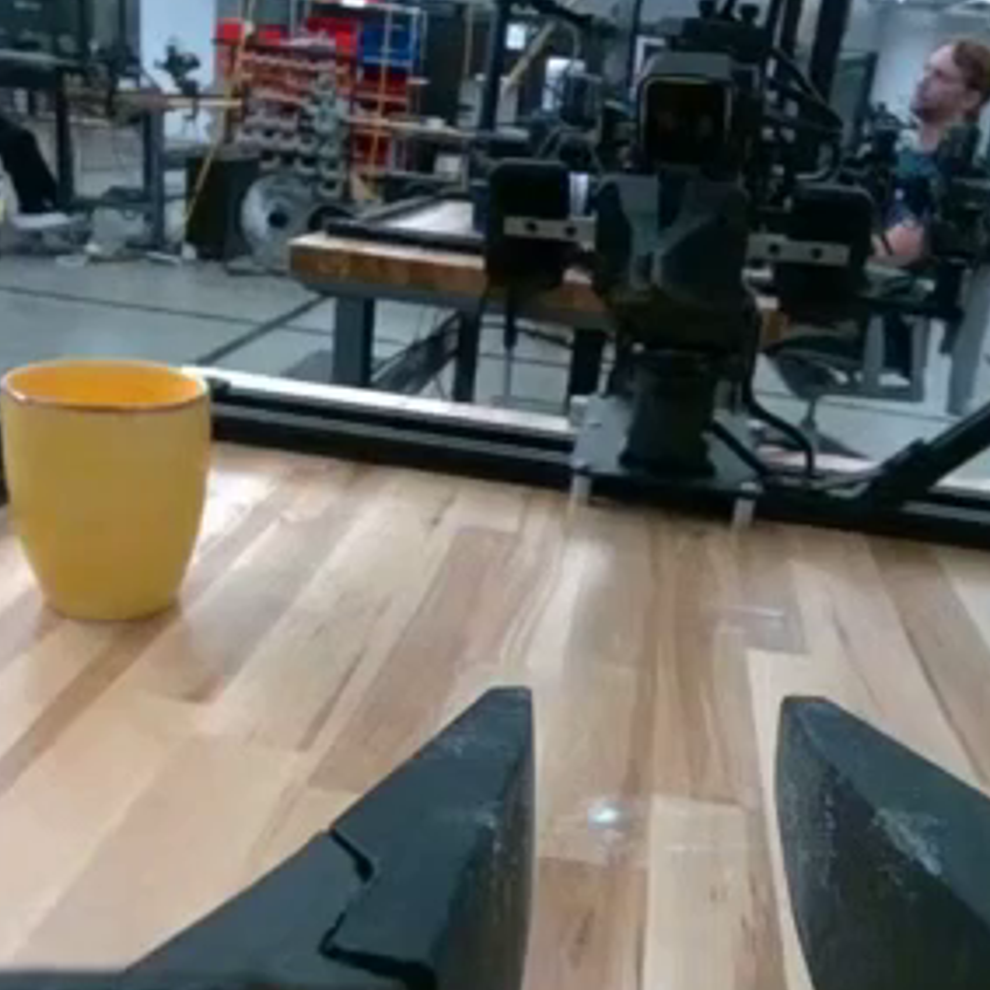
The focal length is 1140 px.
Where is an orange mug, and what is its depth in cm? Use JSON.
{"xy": [106, 421], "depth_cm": 46.8}
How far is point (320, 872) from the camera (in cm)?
7.1
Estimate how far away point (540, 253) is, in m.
0.572
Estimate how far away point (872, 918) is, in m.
0.082
